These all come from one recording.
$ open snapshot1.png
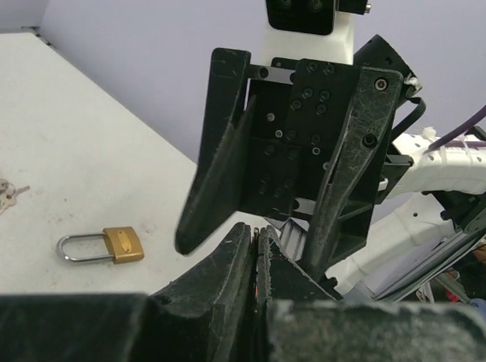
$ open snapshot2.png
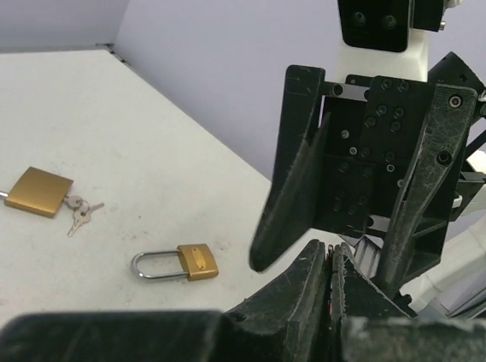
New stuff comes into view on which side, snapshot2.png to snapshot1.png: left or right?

right

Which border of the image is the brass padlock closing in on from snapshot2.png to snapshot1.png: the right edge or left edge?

left edge

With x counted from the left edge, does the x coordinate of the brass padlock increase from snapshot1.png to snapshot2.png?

yes

